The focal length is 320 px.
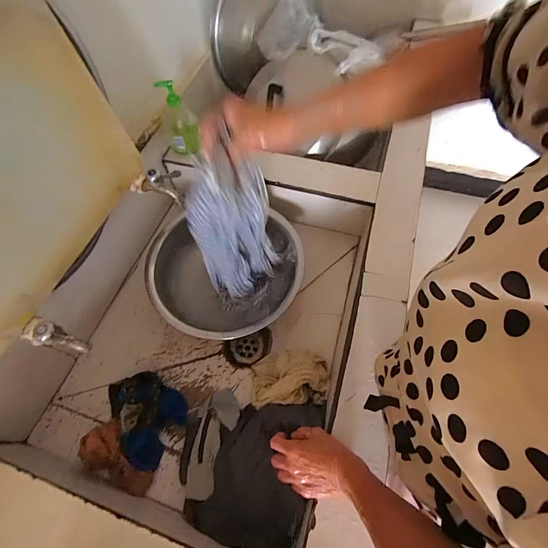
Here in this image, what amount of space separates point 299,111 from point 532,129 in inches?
9.34

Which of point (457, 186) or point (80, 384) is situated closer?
point (80, 384)

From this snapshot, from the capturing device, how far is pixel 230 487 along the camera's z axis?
0.54 metres

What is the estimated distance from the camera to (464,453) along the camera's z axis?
0.19 meters

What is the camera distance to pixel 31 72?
17.66 inches

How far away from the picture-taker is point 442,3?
107.2cm

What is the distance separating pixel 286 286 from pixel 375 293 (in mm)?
207

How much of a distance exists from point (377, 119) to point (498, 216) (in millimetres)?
221

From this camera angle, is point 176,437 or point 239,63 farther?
point 239,63

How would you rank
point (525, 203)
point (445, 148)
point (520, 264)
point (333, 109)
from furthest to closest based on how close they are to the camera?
point (445, 148)
point (333, 109)
point (525, 203)
point (520, 264)

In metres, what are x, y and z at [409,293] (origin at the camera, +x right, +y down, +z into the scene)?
(0.265, 0.039, 0.621)

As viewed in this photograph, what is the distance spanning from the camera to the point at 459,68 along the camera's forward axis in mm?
327

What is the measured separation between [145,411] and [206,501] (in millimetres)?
196

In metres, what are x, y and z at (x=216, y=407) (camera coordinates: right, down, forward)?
(-0.118, 0.273, 0.650)

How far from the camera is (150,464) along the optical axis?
60.0 cm

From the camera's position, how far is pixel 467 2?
1.06m

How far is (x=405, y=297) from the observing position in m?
0.62

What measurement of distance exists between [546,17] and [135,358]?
0.80 m

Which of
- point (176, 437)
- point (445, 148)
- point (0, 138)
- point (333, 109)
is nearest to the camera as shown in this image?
point (333, 109)

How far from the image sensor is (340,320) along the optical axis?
0.73m

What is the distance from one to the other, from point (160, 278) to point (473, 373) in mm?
684

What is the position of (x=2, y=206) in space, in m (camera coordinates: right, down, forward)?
(-0.448, -0.111, 0.524)
